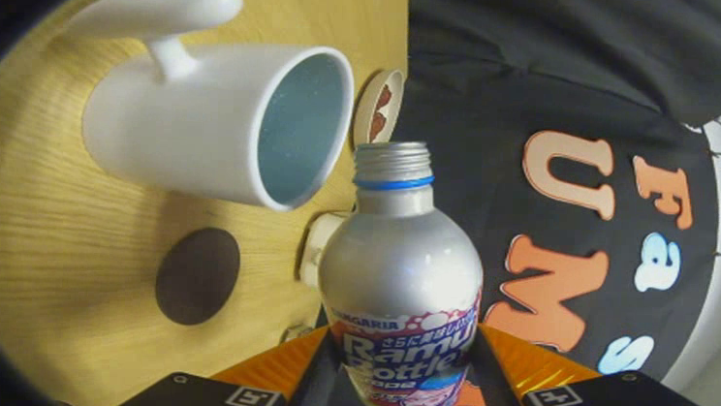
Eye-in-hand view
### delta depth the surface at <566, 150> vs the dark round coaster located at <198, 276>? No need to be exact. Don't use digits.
Forty-six centimetres

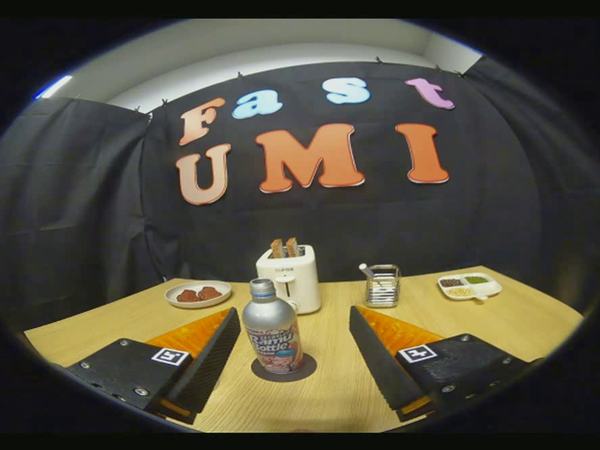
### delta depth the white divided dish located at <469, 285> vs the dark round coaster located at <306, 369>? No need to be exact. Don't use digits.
Fifteen centimetres

